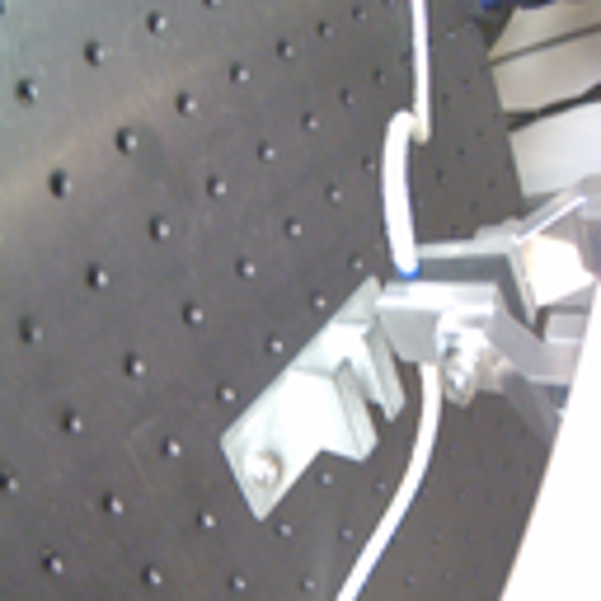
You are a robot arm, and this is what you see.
> distance camera the bracket @ <331, 401>
About 0.174 metres.
> Tell me the distance between the spot at pixel <288, 110> and the bracket @ <331, 401>.
roughly 0.087 metres
> What's the camera depth reading for the spot at pixel <157, 368>?
Estimated at 0.158 metres.
> How far does the spot at pixel <138, 401> lie from the point of view of this shot?
Approximately 0.154 metres.
